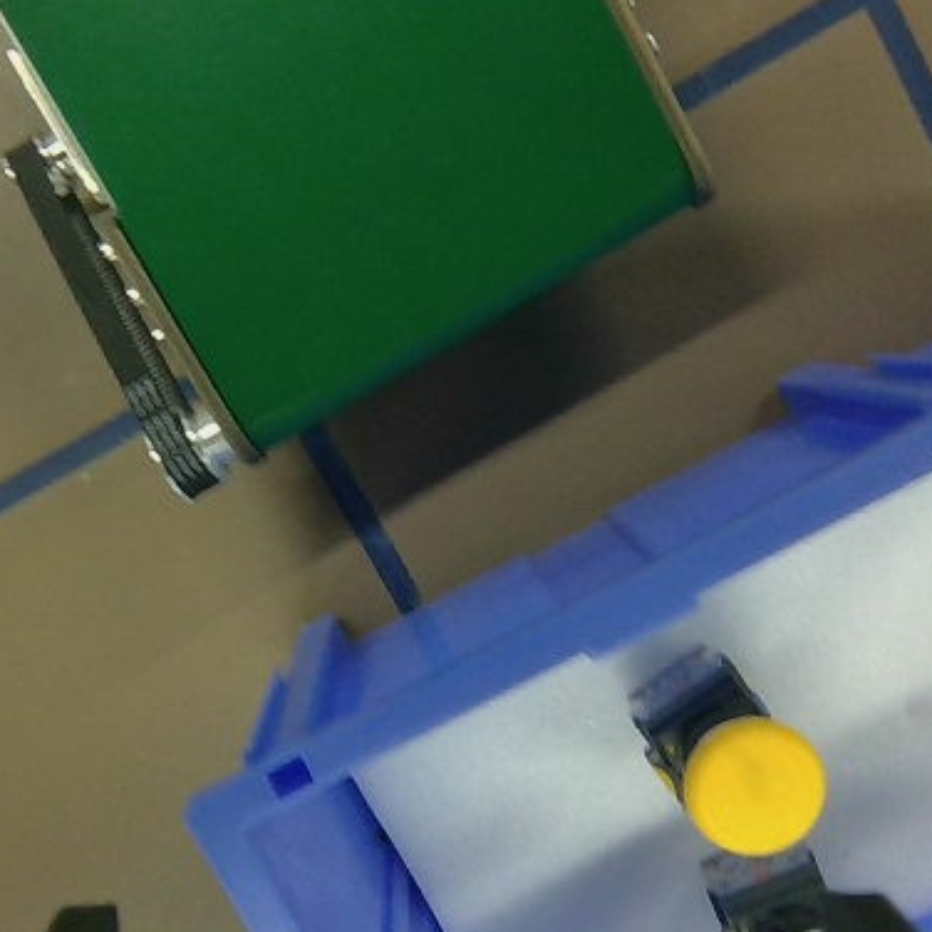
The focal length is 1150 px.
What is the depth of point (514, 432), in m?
0.409
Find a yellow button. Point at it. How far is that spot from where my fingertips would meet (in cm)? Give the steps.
Where the fingertips would meet: pixel (464, 923), depth ≈ 16.0 cm
Yellow button: pixel (752, 779), depth ≈ 31.0 cm
Forward = object depth - fingertip depth = 31.0 - 16.0 = 15.0 cm
Right of the fingertips ≈ 8.9 cm
Down from the fingertips ≈ 1.5 cm
Distance = √(forward² + right² + down²) = √(15.0² + 8.9² + 1.5²) = 17.5 cm
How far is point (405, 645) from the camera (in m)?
0.372
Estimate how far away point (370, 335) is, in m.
0.336
